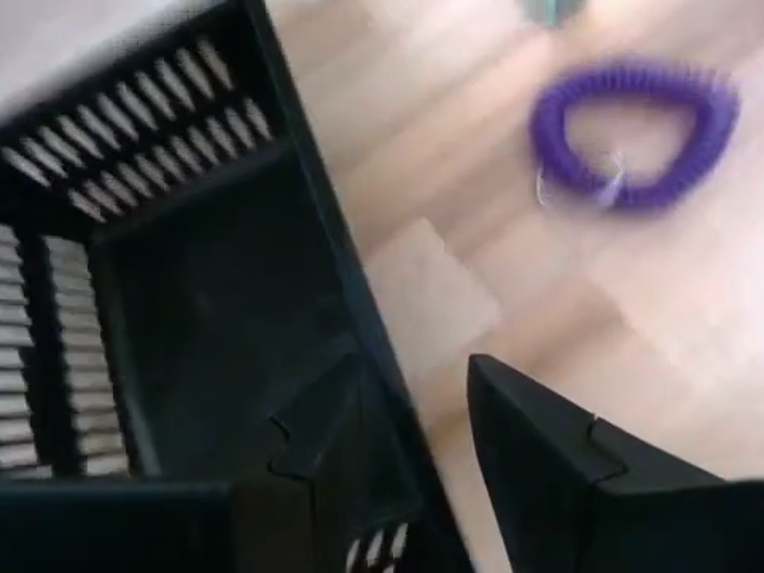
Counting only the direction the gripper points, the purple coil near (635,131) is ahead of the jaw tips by 6.5 centimetres.
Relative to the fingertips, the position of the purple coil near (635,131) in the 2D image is higher.
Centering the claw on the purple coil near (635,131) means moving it 6.9 centimetres right and 4.8 centimetres up.
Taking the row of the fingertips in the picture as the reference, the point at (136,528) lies below it.
